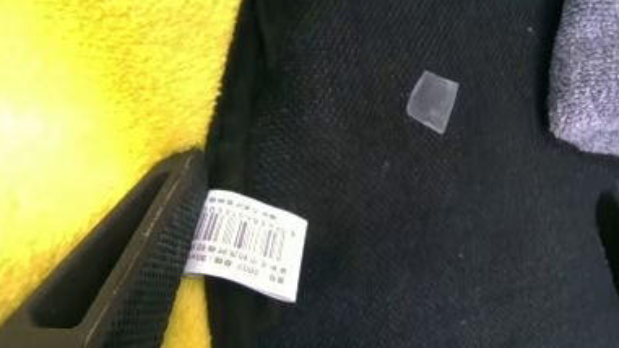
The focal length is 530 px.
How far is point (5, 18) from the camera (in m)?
0.093
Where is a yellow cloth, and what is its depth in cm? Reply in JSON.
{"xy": [38, 30], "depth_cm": 9.6}
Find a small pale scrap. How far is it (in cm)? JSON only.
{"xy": [431, 103], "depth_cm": 15.8}
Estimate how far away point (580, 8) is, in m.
0.170
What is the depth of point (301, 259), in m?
0.139
